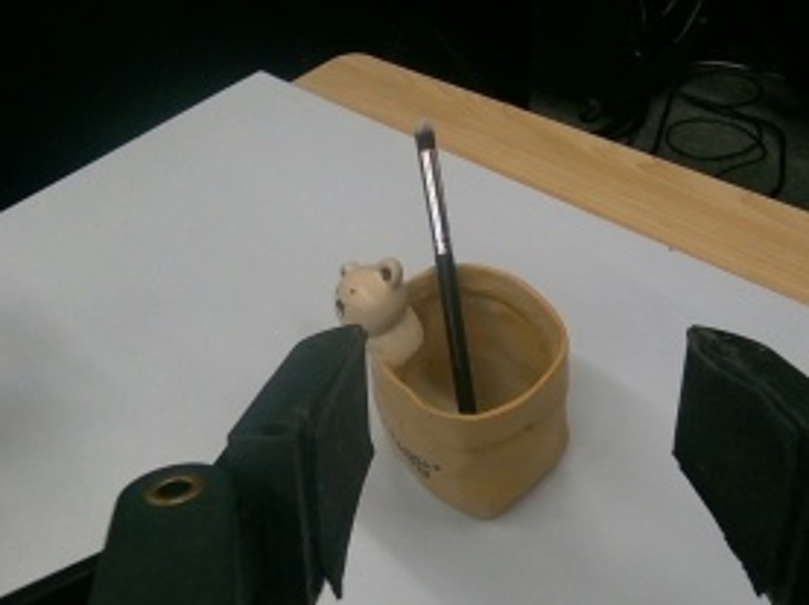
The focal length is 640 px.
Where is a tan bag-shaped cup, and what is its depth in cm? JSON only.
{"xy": [480, 457], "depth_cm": 22.4}
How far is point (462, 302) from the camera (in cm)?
26.6
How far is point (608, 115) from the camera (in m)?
1.698
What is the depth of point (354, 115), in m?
0.492
